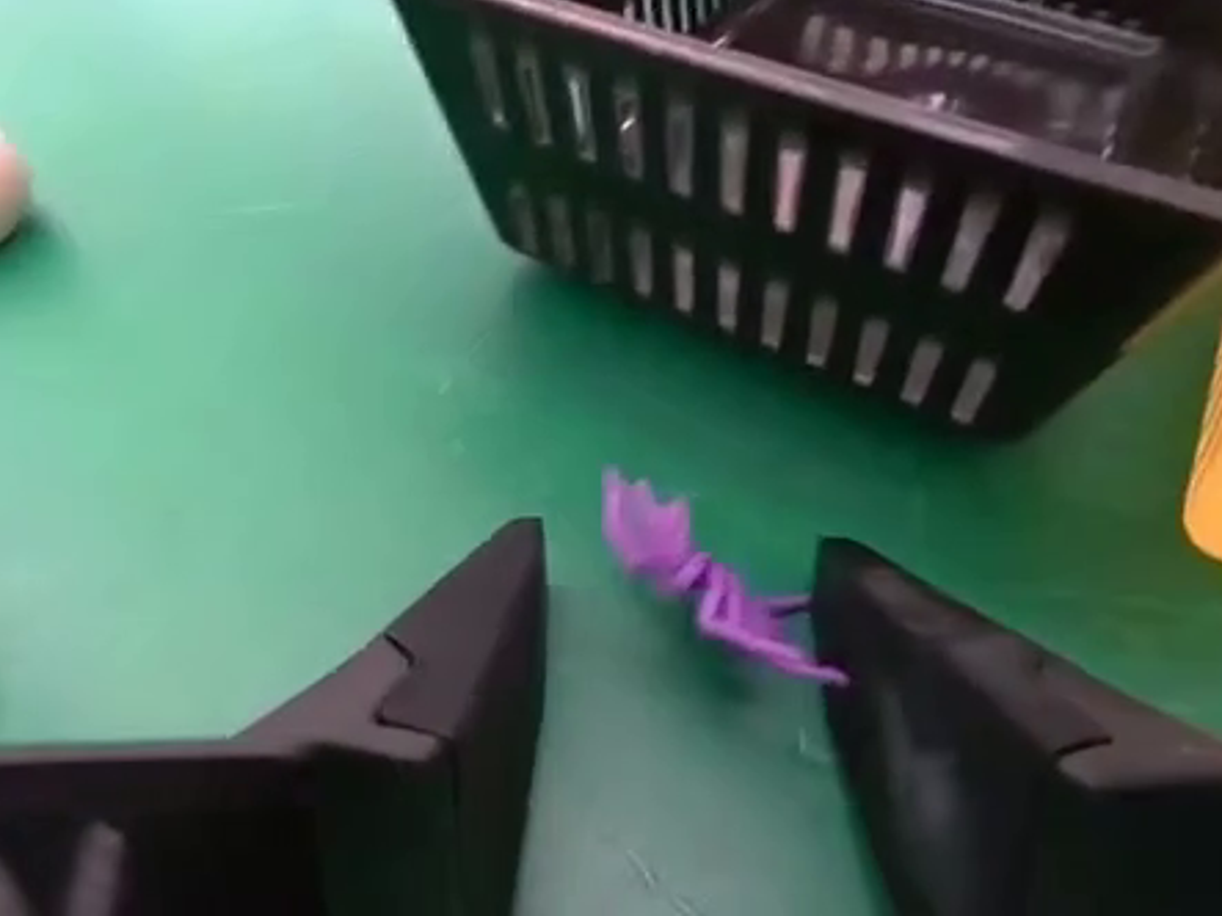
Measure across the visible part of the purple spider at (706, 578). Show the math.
True size ≈ 3.8 cm
Edges: (602, 491), (830, 682)
Apparent size = √((830 − 602)² + (682 − 491)²) = 297 px
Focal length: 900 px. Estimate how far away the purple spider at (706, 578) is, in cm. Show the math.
Depth = focal length × true size ÷ apparent size = 900 × 3.8 ÷ 297 = 11.5 cm
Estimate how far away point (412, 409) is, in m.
0.130
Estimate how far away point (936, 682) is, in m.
0.076
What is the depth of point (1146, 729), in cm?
6.1
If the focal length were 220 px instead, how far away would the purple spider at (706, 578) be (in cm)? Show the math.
Depth = focal length × true size ÷ apparent size = 220 × 3.8 ÷ 297 = 2.8 cm
